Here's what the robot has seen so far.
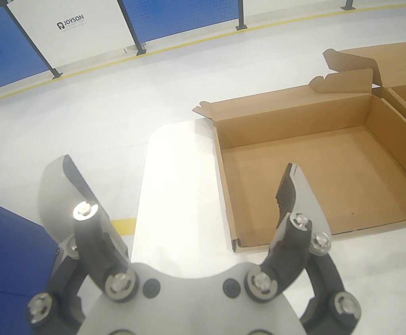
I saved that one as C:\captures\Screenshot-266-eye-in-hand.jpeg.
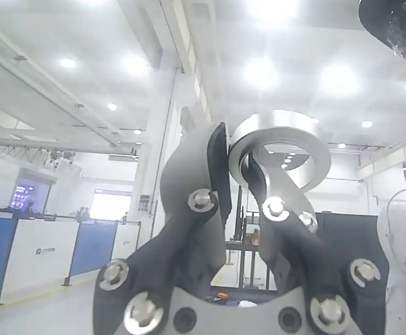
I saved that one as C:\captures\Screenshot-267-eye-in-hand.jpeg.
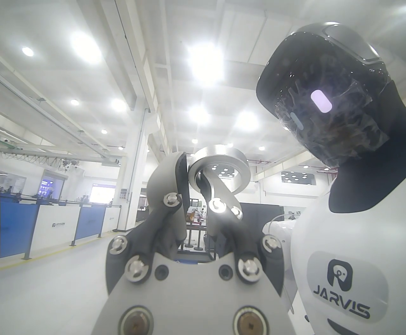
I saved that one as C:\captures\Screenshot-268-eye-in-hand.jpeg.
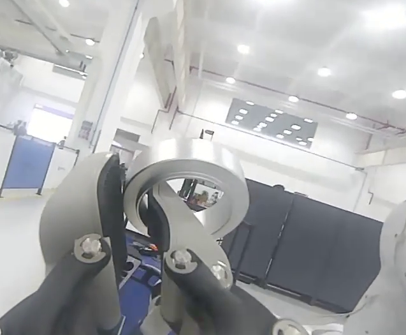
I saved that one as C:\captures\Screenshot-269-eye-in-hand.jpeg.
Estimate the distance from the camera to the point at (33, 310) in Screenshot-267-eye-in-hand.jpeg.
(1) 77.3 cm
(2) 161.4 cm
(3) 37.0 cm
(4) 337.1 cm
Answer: (4) 337.1 cm
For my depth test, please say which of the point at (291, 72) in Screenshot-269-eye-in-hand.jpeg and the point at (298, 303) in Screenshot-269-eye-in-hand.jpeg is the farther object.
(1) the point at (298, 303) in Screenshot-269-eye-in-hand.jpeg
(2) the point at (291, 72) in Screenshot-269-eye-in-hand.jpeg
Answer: (2) the point at (291, 72) in Screenshot-269-eye-in-hand.jpeg
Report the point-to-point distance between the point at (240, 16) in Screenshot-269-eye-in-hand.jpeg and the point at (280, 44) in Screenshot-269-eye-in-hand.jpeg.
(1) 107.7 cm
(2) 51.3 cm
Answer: (1) 107.7 cm
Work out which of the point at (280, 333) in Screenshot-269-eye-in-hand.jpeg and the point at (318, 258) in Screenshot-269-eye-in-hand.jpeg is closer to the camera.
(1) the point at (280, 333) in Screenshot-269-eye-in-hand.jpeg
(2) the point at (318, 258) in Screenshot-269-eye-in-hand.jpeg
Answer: (1) the point at (280, 333) in Screenshot-269-eye-in-hand.jpeg
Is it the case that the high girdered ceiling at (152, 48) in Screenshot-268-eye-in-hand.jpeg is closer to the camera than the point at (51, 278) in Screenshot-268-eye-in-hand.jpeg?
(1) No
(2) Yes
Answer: (1) No
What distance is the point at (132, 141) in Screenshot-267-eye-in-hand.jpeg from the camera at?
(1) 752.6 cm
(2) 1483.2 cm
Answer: (1) 752.6 cm
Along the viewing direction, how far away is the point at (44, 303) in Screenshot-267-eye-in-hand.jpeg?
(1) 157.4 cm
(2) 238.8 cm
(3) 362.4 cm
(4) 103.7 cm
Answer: (3) 362.4 cm
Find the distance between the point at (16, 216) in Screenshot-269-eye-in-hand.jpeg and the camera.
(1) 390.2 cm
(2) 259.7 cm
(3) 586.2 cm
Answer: (1) 390.2 cm
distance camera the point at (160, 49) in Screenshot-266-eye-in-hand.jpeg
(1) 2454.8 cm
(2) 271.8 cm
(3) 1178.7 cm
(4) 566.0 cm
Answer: (2) 271.8 cm
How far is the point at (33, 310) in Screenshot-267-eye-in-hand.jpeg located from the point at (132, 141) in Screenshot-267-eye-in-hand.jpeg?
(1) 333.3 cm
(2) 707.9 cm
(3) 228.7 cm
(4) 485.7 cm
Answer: (4) 485.7 cm
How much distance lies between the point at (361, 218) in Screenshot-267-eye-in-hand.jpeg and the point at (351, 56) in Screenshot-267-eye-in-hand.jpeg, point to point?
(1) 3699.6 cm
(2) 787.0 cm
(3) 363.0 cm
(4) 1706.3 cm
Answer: (3) 363.0 cm
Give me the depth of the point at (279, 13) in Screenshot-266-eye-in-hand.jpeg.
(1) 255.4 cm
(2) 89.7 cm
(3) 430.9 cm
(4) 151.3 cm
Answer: (1) 255.4 cm
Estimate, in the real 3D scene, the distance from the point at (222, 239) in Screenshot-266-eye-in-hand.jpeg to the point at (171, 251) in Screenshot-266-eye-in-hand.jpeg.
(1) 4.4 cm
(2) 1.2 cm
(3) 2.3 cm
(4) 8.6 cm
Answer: (4) 8.6 cm
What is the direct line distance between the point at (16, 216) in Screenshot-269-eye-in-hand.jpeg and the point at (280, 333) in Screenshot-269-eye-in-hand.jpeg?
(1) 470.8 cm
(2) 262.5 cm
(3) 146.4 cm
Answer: (1) 470.8 cm
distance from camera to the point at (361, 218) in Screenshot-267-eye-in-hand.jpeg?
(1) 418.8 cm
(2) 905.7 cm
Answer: (1) 418.8 cm
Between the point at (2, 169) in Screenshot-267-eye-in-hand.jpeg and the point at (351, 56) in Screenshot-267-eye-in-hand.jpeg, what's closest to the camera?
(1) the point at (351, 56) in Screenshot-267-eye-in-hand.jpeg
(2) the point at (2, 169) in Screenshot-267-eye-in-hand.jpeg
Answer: (1) the point at (351, 56) in Screenshot-267-eye-in-hand.jpeg
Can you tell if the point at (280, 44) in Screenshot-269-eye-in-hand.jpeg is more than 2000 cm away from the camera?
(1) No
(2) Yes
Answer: (1) No
